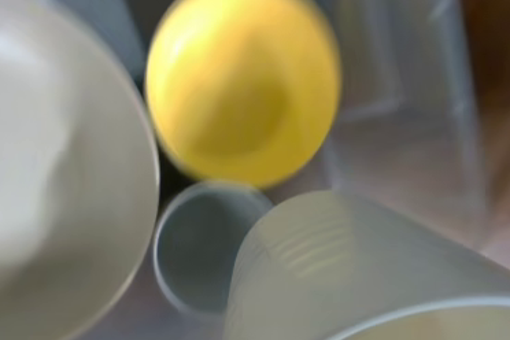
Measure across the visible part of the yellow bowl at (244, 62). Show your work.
True size ~ 11.7 cm
Edge pixels: (148, 63), (339, 94)
Apparent size = sqrt((339 - 148)**2 + (94 - 63)**2) = 193 px
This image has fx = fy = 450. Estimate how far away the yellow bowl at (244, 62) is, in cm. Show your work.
Depth = focal length * true size / apparent size = 450 * 11.7 / 193 = 27.3 cm
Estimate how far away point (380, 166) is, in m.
0.382
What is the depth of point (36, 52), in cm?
24.0
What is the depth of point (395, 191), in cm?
39.1
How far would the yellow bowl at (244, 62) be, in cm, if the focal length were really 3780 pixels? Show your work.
Depth = focal length * true size / apparent size = 3780 * 11.7 / 193 = 229.2 cm
